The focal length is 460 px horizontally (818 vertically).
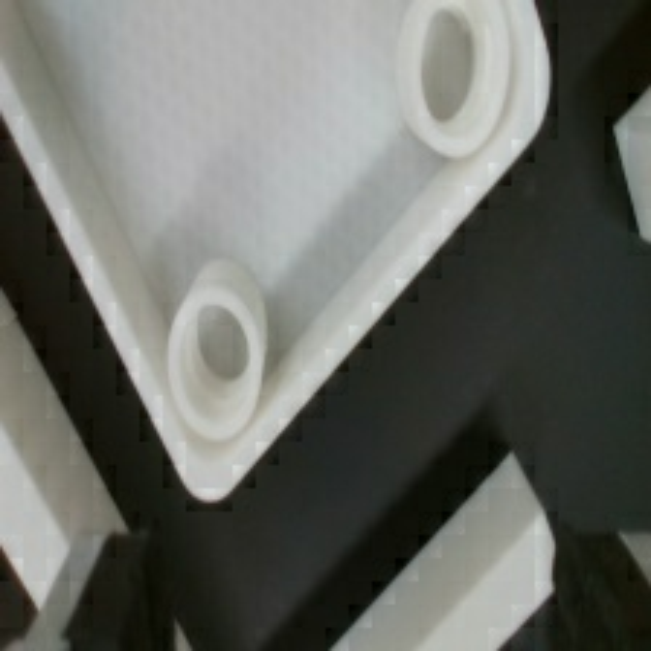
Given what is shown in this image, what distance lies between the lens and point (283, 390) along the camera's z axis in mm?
179

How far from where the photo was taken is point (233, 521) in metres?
0.206

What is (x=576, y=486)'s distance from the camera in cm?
21.3

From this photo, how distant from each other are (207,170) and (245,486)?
3.11 inches

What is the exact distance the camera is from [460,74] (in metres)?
0.178

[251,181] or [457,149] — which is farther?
[251,181]

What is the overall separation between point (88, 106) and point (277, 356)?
0.090 metres

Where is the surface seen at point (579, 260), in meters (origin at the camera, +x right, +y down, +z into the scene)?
(0.106, -0.014, 0.196)

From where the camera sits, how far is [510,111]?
15.4cm

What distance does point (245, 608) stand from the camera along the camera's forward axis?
0.702 ft

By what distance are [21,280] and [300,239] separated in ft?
0.365

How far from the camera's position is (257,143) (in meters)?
0.180

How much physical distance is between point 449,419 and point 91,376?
0.502 ft

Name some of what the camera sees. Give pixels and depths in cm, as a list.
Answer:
- panel (321,204): 18.5 cm

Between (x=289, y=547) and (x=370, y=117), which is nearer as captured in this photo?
(x=370, y=117)

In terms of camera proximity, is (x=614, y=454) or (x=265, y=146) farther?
(x=614, y=454)

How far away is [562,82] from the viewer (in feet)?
0.603

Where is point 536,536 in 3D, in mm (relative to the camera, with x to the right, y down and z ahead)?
(82, 48, 184)
